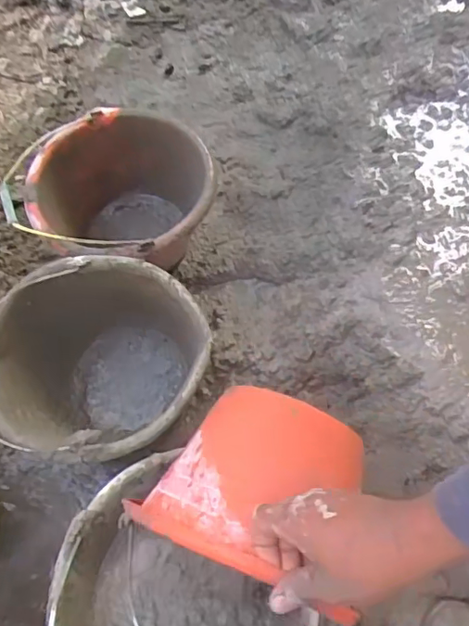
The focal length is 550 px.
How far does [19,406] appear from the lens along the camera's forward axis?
0.761m

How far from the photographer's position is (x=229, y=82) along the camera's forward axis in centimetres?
129.7

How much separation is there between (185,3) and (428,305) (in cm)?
102.1

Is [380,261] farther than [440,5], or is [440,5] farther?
[440,5]

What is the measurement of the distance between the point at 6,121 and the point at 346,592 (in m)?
1.142

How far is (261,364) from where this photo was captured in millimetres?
885

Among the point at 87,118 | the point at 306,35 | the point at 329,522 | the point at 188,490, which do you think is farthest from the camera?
the point at 306,35

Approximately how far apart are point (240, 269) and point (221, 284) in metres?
0.043

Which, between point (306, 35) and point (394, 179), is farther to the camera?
point (306, 35)

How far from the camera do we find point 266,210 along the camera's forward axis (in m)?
1.068

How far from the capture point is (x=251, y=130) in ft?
3.938

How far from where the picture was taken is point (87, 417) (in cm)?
92.1

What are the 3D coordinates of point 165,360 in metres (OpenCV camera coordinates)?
(-0.118, 0.081, 0.946)

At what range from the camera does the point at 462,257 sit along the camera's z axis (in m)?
0.856

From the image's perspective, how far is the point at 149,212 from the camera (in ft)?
3.583

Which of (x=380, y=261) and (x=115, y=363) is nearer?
(x=380, y=261)

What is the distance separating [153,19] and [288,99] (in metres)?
0.414

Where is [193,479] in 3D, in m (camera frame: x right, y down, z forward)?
(-0.038, 0.153, 0.507)

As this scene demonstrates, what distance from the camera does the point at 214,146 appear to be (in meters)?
1.192

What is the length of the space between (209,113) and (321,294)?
59.8cm

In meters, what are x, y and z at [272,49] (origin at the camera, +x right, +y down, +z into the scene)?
(0.091, -0.640, 1.351)

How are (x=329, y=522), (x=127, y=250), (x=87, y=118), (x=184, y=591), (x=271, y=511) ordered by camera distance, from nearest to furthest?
(x=329, y=522) < (x=271, y=511) < (x=184, y=591) < (x=127, y=250) < (x=87, y=118)

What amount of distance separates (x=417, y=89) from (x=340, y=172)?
0.839 ft
